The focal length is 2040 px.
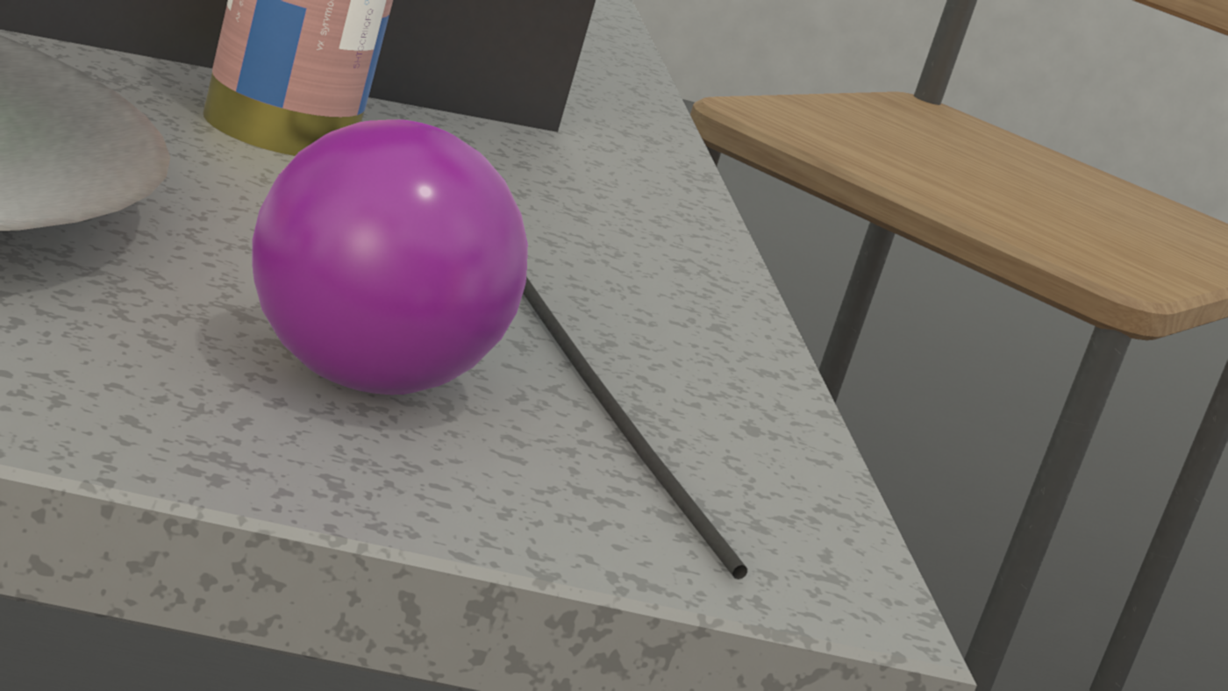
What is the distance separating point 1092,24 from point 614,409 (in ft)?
11.781

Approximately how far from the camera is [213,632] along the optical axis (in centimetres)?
43.0

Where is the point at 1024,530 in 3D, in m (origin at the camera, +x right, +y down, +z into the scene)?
(0.312, 0.141, 1.550)

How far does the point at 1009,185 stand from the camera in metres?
1.726

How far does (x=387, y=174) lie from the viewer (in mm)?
469

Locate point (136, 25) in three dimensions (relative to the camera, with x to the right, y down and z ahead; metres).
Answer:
(-0.169, -0.113, 0.724)

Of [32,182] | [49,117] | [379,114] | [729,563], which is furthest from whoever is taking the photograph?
[379,114]

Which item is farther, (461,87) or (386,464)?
(461,87)

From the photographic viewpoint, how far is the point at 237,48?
2.171 feet

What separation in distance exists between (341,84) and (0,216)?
0.583ft

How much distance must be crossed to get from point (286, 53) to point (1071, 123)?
352.1 centimetres

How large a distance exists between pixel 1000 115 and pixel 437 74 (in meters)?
3.336

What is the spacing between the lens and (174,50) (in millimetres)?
732

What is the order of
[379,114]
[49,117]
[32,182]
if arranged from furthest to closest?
[379,114], [49,117], [32,182]

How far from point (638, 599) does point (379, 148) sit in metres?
0.122

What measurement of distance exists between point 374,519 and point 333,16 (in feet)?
0.855

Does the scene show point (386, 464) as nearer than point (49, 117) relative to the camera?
Yes

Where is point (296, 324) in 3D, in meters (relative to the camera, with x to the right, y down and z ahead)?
(-0.074, -0.005, 0.476)

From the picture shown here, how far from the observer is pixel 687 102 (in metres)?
3.872

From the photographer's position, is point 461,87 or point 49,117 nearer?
point 49,117

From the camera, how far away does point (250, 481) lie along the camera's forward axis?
1.440 feet

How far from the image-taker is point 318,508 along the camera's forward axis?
1.432ft

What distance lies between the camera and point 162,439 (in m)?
0.446
